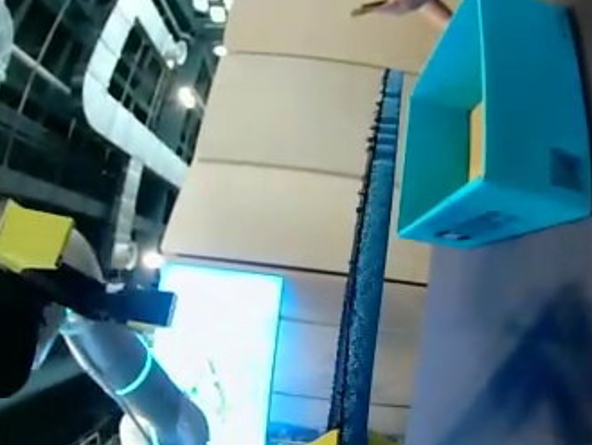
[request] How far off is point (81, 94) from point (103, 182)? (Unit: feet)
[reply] 6.0 feet.
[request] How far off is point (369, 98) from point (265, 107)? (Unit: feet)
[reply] 2.2 feet.
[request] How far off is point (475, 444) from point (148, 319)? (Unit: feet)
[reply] 1.7 feet.
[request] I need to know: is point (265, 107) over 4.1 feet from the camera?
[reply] Yep.
